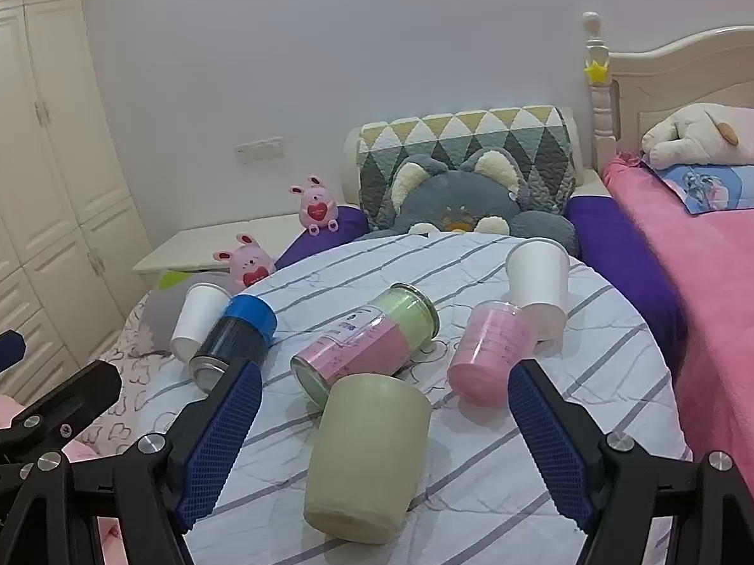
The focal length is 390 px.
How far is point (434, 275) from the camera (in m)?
0.51
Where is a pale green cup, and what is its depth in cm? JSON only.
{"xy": [367, 454], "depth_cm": 21.8}
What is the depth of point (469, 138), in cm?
112.3
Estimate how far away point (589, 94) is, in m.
1.07
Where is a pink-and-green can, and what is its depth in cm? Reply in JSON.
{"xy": [364, 343], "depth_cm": 32.8}
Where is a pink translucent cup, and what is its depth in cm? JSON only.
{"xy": [488, 352], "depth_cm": 28.9}
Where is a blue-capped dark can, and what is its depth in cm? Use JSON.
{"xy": [234, 339], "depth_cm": 37.4}
